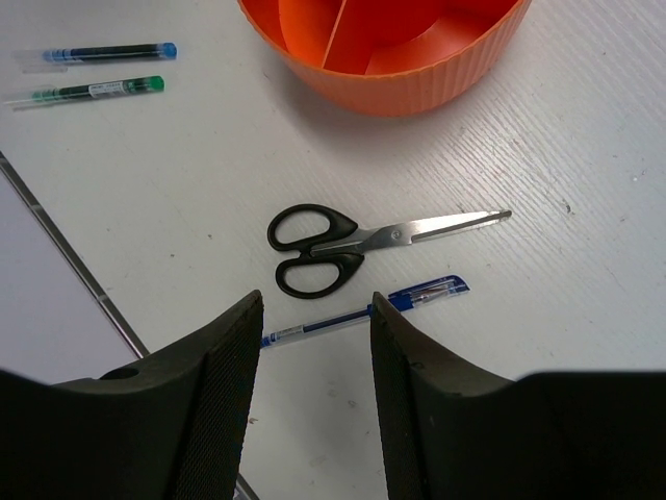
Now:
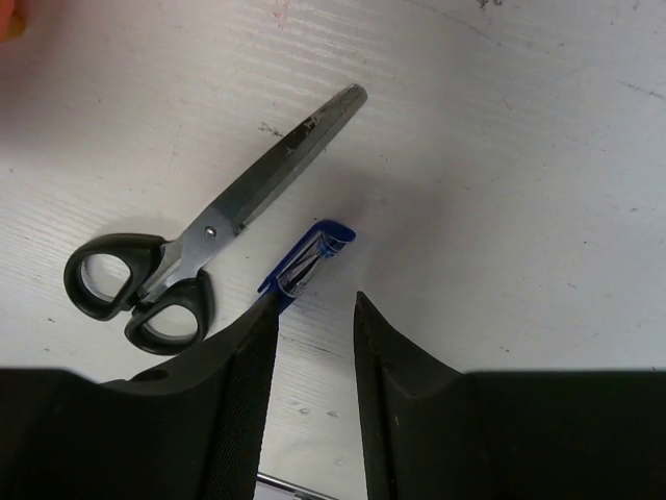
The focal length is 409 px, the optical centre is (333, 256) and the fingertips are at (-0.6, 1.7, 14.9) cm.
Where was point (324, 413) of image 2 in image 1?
[345, 400]
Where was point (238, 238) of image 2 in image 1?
[406, 246]
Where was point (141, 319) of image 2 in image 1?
[300, 261]
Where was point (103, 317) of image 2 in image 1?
[277, 247]
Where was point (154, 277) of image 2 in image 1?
[338, 242]
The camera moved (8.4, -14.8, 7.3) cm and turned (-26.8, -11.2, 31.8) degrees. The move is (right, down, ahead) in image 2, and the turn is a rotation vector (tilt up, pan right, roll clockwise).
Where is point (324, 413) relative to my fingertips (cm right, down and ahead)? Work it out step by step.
In image 1: (345, 400)
Lens distortion: small
With the camera's turn undone = (345, 400) rotated by (26.8, 11.2, -31.8) degrees = (444, 163)
Parallax in y = 163 - 413 = -250 px
Pixels from centre = 163 - 256 = -93 px
Depth = (focal length · move down - pixels from centre · move ahead) / parallax = (409 · (-14.8) - (-93) · 7.3) / (-250) = (-6053.2 - (-678.9)) / (-250) = -5374.3 / (-250) = 21.5 cm
Right of the camera = (x - centre x) · depth / focal length = (324 - 333) · 21.5 / 409 = -0.5 cm
Down from the camera = (y - centre y) · depth / focal length = (413 - 256) · 21.5 / 409 = 8.3 cm
From the fingertips = (right, down, depth) - fingertips = (-0.5, 8.3, 21.5) - (-0.6, 1.7, 14.9) = (0.1, 6.6, 6.6) cm
Between the fingers? no
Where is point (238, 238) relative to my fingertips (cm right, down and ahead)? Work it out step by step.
In image 1: (406, 246)
Lens distortion: small
With the camera's turn undone = (406, 246) rotated by (26.8, 11.2, -31.8) degrees = (428, -34)
Parallax in y = -34 - 238 = -272 px
Pixels from centre = -34 - 256 = -290 px
Depth = (focal length · move down - pixels from centre · move ahead) / parallax = (409 · (-14.8) - (-290) · 7.3) / (-272) = (-6053.2 - (-2117)) / (-272) = -3936.2 / (-272) = 14.5 cm
Right of the camera = (x - centre x) · depth / focal length = (238 - 333) · 14.5 / 409 = -3.4 cm
Down from the camera = (y - centre y) · depth / focal length = (238 - 256) · 14.5 / 409 = -0.6 cm
From the fingertips = (right, down, depth) - fingertips = (-3.4, -0.6, 14.5) - (-0.6, 1.7, 14.9) = (-2.8, -2.3, -0.4) cm
Between the fingers? no
